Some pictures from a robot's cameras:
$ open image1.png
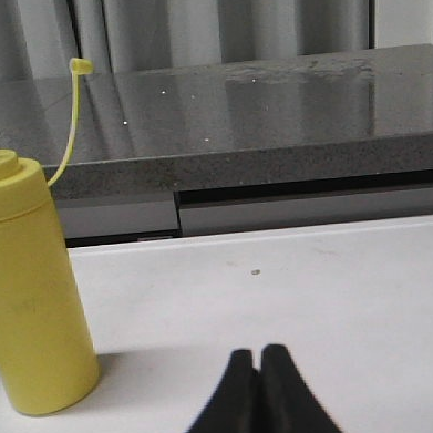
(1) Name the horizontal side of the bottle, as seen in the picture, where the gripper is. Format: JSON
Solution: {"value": "right"}
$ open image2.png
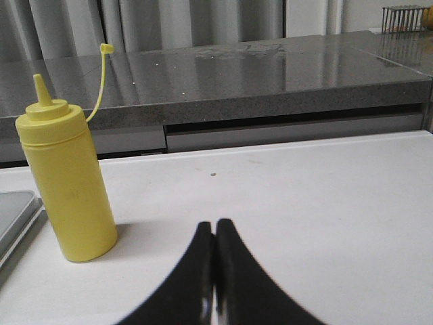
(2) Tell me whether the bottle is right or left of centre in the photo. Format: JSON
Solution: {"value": "left"}
